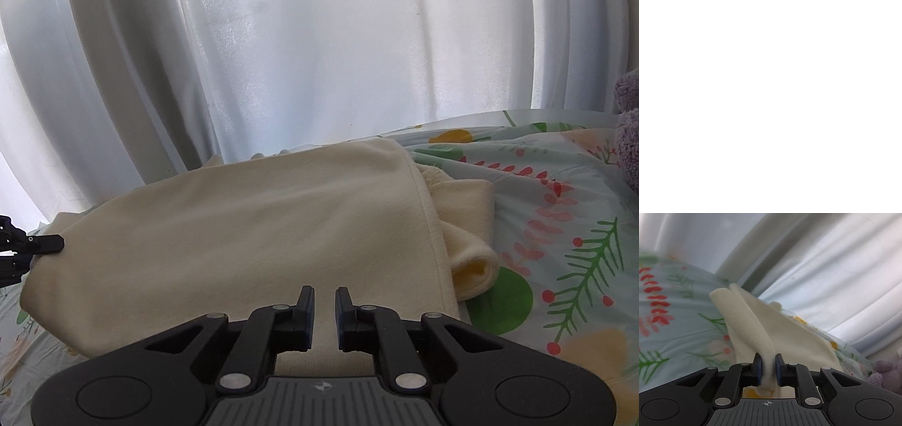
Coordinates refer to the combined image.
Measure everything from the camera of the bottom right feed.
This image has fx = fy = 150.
Is the floral sheet at <644, 317> less than 3 inches away from where the picture was taken?
=> no
What is the distance between the camera and pixel <864, 359>?
=> ~25.7 inches
How far off is pixel <659, 332> from whoever took this picture?
=> ~6.9 inches
What's the distance to pixel <643, 293> from the camera position?
=> ~7.1 inches
